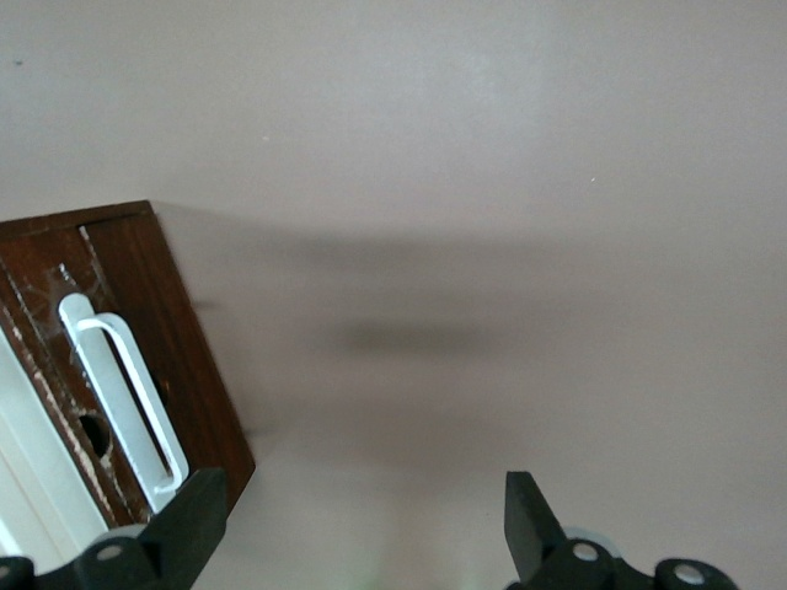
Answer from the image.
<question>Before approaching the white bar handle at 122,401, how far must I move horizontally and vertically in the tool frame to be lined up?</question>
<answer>Left by 21.9 cm; down by 7.0 cm</answer>
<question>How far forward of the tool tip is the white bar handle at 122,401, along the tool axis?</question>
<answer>23.0 cm</answer>
